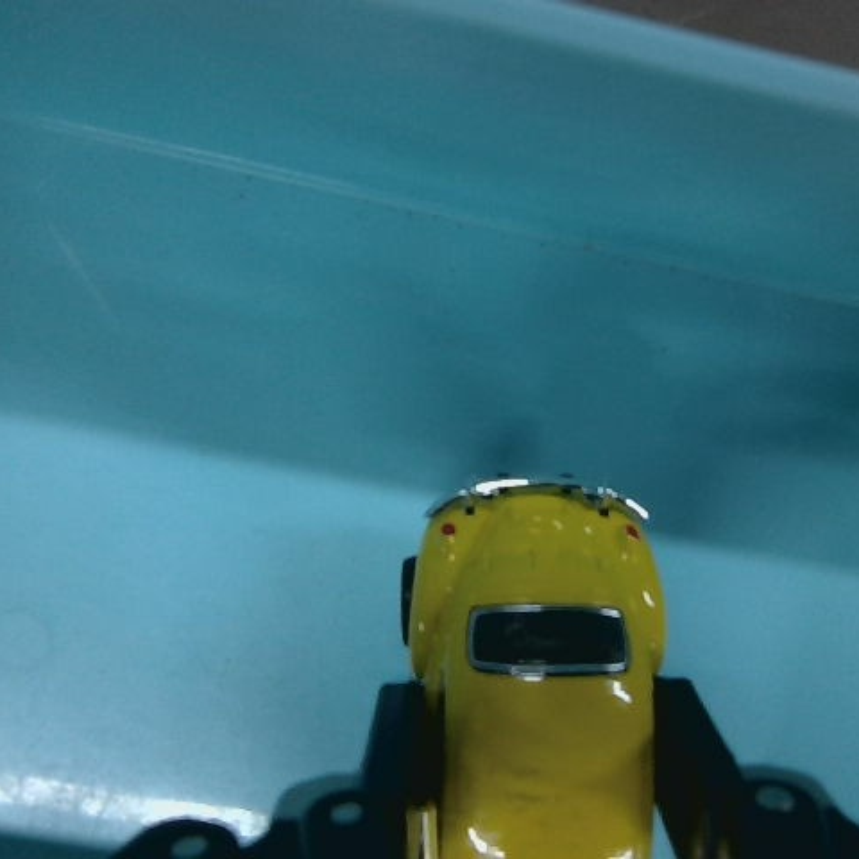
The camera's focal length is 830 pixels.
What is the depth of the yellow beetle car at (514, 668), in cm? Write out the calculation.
Physical size ≈ 4.4 cm
Opposite edges: (412, 668), (657, 668)
Size in pixels = 657 - 412 = 245 px
Distance from the camera = focal length * physical size / size in pixels = 830 * 4.4 / 245 = 14.9 cm
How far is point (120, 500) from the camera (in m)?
0.182
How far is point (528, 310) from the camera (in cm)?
18.0
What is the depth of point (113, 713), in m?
0.188
